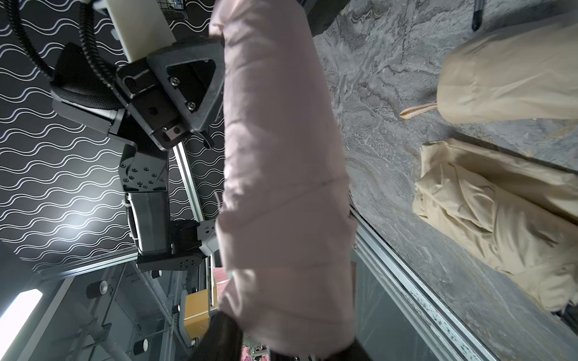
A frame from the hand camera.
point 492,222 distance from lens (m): 0.176
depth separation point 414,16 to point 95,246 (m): 0.455
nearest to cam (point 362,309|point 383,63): point 383,63
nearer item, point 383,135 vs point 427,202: point 427,202
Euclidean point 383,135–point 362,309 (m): 0.391
